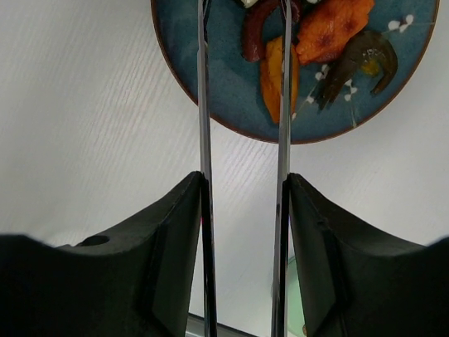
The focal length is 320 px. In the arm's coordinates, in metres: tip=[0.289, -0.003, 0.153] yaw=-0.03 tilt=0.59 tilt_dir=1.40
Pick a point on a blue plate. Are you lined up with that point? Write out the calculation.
Blue plate: pixel (238, 106)
Going straight down, the gripper lands at: (235, 124)
Offset right in the image ~ 0.003 m
Offset up in the image ~ 0.013 m
Image right, in the arm's axes = (cos(yaw), sin(yaw)) = (cos(-0.03), sin(-0.03)) = (1.000, -0.030)
Image up, in the arm's axes = (-sin(yaw), cos(yaw)) = (0.030, 1.000)
Move = offset right * image right + offset up * image up = 0.003 * (1.000, -0.030) + 0.013 * (0.030, 1.000) = (0.003, 0.013) m
New position = tip + move = (0.289, -0.003) + (0.003, 0.013) = (0.292, 0.010) m
Length of the move = sqrt(0.003**2 + 0.013**2) = 0.013 m
Lined up (within 0.02 m)? 0.013 < 0.02, so yes
